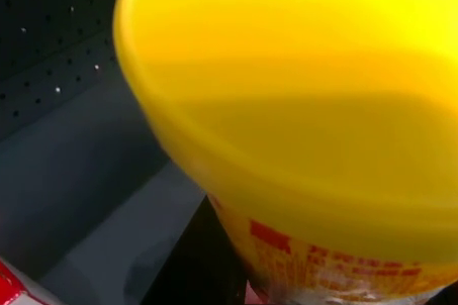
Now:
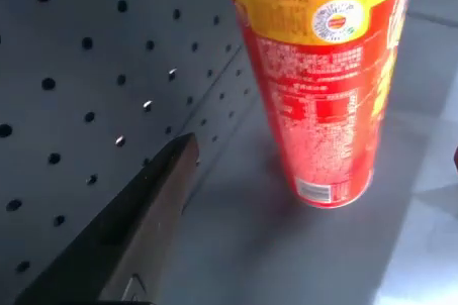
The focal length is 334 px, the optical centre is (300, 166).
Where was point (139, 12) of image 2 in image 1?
out of view
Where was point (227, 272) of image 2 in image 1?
[54, 153]
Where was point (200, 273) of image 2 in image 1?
[33, 151]
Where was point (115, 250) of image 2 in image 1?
on the gripper
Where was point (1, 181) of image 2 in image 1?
out of view
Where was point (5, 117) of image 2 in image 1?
out of view
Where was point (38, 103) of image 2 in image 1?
out of view
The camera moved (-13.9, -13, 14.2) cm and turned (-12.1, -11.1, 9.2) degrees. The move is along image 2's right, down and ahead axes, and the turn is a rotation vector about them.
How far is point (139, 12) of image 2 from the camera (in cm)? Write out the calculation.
Match in image 1: out of view, so can't triangulate
Depth ≈ 16.9 cm
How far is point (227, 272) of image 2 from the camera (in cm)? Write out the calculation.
Match in image 1: (54, 153)
Lens distortion: small
Corrected for the turn = (54, 153) rotated by (12.1, 11.1, -9.2) degrees = (135, 118)
Disparity in y = 118 − 272 = -154 px
Pixels from centre = 118 − 166 = -48 px
Depth = (focal length × move down − pixels from centre × move ahead) / disparity = (334 × (-13) − (-48) × 14.2) / (-154) = (-4342 − (-681.6)) / (-154) = -3660.4 / (-154) = 23.8 cm
